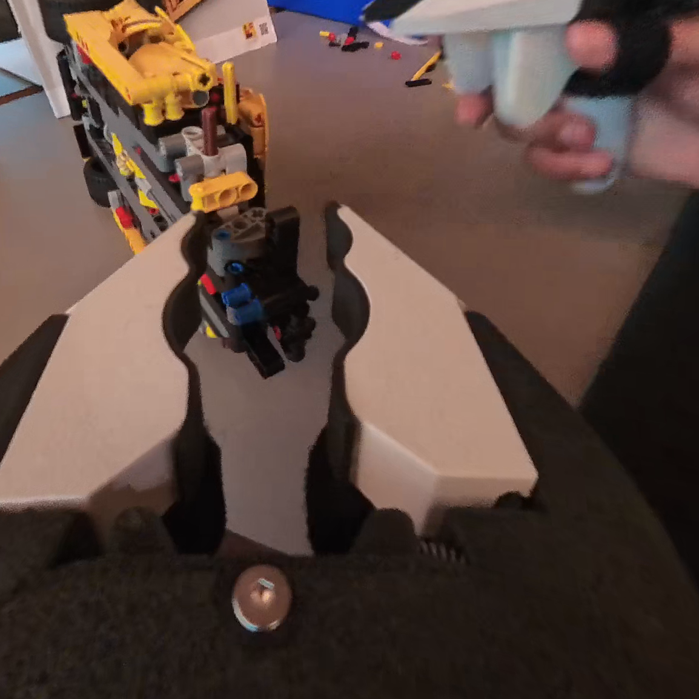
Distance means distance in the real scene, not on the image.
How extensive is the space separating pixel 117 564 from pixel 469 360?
61 mm

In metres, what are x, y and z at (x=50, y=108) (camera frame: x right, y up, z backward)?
(-0.270, 0.216, -0.372)

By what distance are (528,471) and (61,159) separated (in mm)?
380

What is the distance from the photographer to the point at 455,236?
29.8cm

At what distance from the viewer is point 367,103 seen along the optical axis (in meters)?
0.407

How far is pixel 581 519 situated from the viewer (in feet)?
0.233

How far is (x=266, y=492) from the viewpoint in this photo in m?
0.193

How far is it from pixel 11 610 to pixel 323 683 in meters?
0.031

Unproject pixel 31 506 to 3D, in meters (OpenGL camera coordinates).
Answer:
(-0.041, -0.020, -0.061)

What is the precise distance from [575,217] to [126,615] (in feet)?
1.085

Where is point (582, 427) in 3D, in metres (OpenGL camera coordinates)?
(0.033, -0.010, -0.082)

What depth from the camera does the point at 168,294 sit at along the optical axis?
0.304 feet

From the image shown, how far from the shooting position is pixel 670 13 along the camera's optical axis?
0.571 feet

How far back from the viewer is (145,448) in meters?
0.068

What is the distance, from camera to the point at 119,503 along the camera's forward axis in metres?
0.065

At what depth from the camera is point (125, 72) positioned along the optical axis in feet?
0.496
